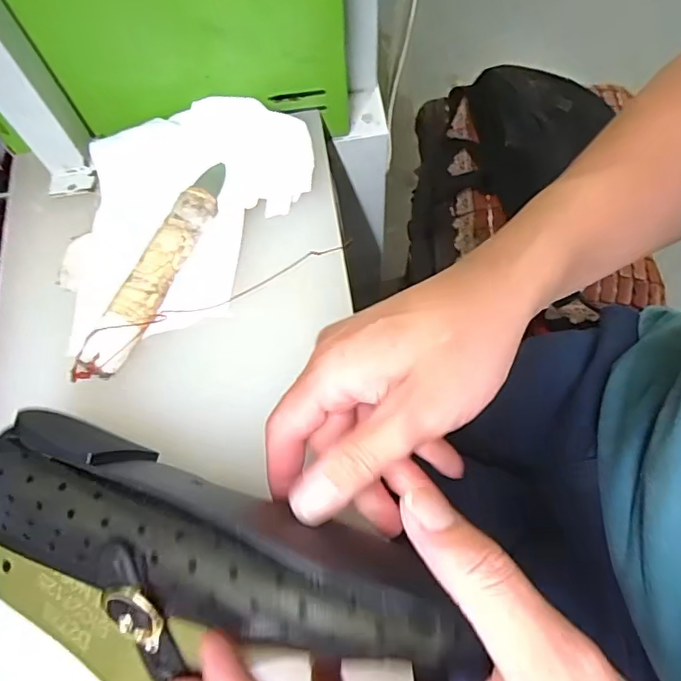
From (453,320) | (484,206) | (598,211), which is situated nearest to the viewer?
(453,320)

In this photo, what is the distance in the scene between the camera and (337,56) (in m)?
0.37

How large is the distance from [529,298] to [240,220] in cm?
21.2

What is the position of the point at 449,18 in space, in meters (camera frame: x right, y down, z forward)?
(0.295, -0.871, 1.434)

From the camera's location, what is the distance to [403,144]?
1.43 meters

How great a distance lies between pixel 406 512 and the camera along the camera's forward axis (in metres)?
0.19

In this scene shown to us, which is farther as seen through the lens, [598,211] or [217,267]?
[217,267]

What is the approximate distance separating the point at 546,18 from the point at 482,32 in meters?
0.23

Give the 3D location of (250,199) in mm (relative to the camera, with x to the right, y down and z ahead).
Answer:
(-64, -99, 374)

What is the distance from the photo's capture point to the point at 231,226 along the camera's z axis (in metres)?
0.37

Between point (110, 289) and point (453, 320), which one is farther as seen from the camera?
point (110, 289)

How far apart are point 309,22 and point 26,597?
0.37 metres

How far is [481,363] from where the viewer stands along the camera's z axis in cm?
22.8

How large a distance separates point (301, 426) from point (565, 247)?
14.8cm

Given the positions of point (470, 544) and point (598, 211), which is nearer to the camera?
point (470, 544)

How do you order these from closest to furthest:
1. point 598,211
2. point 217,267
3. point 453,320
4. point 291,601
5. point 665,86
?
point 291,601, point 453,320, point 598,211, point 665,86, point 217,267

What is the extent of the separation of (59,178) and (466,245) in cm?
42.7

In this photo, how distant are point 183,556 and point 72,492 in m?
0.07

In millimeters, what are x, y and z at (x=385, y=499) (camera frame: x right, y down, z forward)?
(23, 81, 270)

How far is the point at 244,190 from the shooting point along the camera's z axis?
37.5 centimetres

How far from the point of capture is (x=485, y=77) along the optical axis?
622 mm

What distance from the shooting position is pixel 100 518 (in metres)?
0.23

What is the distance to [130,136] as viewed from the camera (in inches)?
14.92
